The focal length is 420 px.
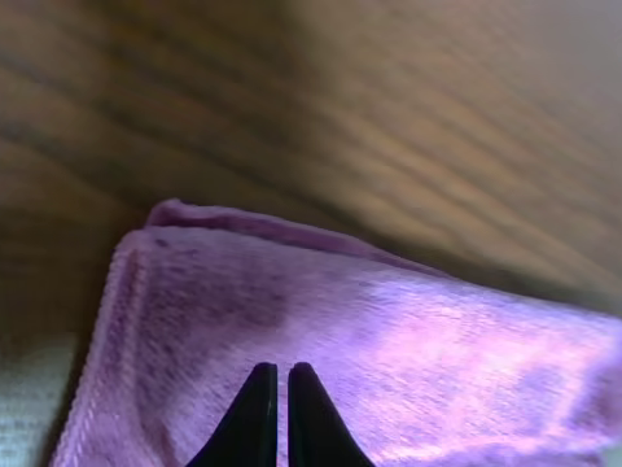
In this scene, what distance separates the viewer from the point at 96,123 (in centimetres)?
10.0

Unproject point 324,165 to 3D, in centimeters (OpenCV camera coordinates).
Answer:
(0.4, -2.3, 14.1)

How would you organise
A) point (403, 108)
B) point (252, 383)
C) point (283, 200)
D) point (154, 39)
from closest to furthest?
point (252, 383) < point (154, 39) < point (283, 200) < point (403, 108)

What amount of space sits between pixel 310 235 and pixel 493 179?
0.106 metres

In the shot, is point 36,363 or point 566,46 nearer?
point 36,363

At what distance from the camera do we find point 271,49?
0.126m

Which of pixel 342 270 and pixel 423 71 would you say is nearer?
pixel 342 270

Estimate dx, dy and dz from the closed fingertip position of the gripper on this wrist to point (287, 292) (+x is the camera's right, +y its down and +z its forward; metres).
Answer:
(0.001, -0.016, 0.029)

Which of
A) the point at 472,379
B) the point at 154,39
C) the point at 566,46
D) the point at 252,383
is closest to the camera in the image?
the point at 252,383

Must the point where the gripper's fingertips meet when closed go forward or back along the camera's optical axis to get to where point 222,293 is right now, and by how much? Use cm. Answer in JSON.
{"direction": "forward", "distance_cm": 1.9}

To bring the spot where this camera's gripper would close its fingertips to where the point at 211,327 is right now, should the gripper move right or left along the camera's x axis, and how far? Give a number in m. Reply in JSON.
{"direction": "left", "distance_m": 0.019}

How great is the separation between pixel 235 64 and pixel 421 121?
80 mm

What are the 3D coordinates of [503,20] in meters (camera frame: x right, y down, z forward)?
(0.084, -0.094, 0.191)

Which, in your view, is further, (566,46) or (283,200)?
(566,46)

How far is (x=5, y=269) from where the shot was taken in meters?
0.091

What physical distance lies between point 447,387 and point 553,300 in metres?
0.109

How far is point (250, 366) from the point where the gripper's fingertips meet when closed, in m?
0.027

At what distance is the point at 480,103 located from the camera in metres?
0.187

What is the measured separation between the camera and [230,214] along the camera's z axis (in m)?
0.119

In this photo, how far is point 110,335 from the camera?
10.1cm

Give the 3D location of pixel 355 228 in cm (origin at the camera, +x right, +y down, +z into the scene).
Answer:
(1.6, -0.2, 15.2)

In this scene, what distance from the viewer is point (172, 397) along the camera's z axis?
0.363ft

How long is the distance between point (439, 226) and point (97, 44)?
0.140 meters

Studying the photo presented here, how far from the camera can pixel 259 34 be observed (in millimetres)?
123

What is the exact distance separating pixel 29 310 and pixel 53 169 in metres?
0.034

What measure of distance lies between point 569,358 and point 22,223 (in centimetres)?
24.4

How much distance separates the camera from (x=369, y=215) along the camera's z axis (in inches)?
6.13
